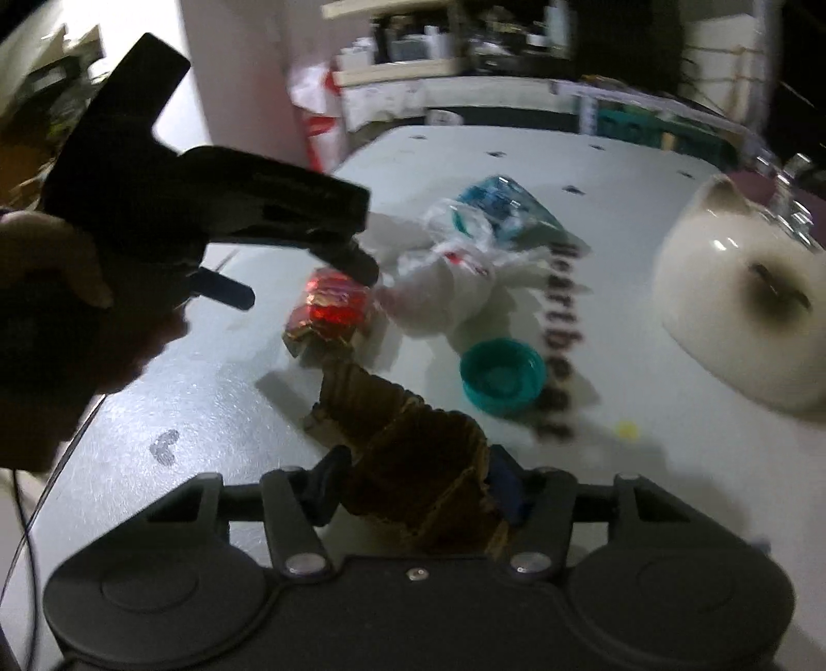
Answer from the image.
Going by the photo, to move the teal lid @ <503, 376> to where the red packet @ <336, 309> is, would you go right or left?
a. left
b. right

a

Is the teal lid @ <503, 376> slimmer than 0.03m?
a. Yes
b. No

b

